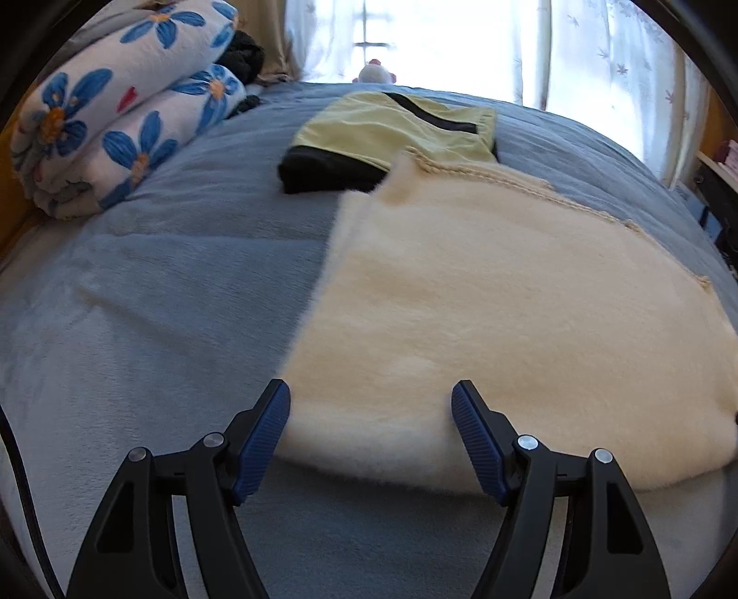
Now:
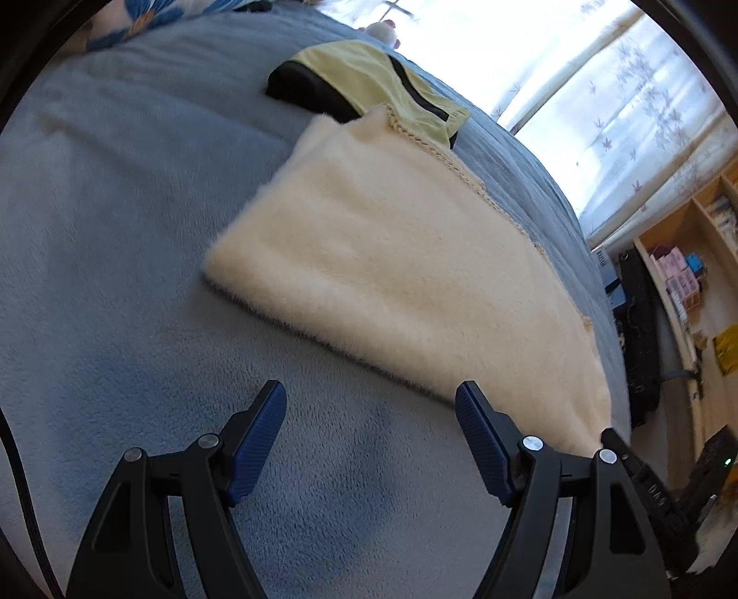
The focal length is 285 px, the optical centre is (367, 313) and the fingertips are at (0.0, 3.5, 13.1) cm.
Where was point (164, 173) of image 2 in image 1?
[200, 331]
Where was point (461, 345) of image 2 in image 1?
[588, 430]
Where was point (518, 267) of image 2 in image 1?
[622, 270]
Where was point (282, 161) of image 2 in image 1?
[317, 270]
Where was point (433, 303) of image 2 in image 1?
[543, 388]
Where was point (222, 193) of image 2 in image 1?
[263, 335]
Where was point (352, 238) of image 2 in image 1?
[421, 344]
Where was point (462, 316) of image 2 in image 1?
[581, 387]
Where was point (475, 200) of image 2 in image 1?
[548, 209]
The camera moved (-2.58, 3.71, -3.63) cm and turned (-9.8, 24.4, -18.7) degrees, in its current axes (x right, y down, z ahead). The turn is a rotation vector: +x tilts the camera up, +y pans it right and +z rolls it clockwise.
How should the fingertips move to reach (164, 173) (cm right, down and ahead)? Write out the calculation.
In image 1: (200, 331)
Lens distortion: too large to triangulate
Estimated depth ≈ 13.9 cm
Right of the camera ≈ -13.8 cm
Down from the camera ≈ -9.5 cm
From the fingertips = (right, down, depth) - fingertips = (-13.8, -9.5, 13.9) - (0.0, 3.5, 13.1) = (-13.8, -13.0, 0.8) cm
Between the fingers? no
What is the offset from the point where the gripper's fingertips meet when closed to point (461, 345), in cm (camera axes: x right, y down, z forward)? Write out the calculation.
In image 1: (588, 430)
Lens distortion: too large to triangulate
Estimated depth ≈ 17.4 cm
Right of the camera ≈ 6.0 cm
Down from the camera ≈ 2.1 cm
From the fingertips = (right, down, depth) - fingertips = (6.0, 2.1, 17.4) - (0.0, 3.5, 13.1) = (6.0, -1.4, 4.3) cm
Between the fingers? no
